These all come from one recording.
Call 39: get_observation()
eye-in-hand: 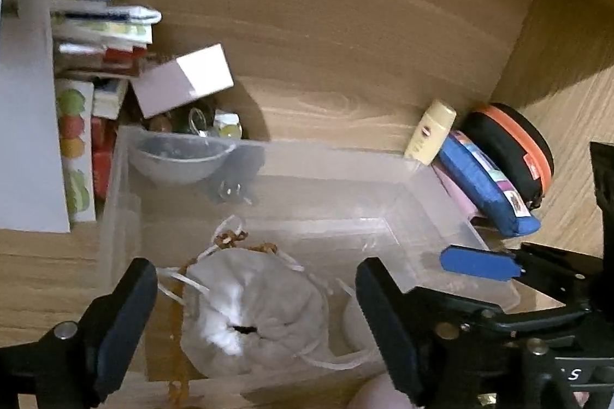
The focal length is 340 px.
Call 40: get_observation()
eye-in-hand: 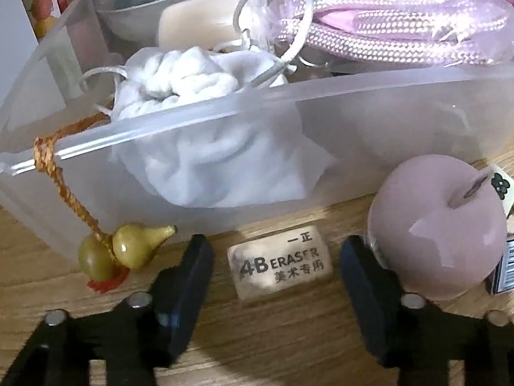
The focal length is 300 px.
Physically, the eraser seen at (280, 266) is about 40 mm in length.
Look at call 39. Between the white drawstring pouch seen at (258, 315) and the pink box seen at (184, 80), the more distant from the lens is the pink box.
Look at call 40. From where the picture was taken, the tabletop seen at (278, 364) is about 97 mm away.
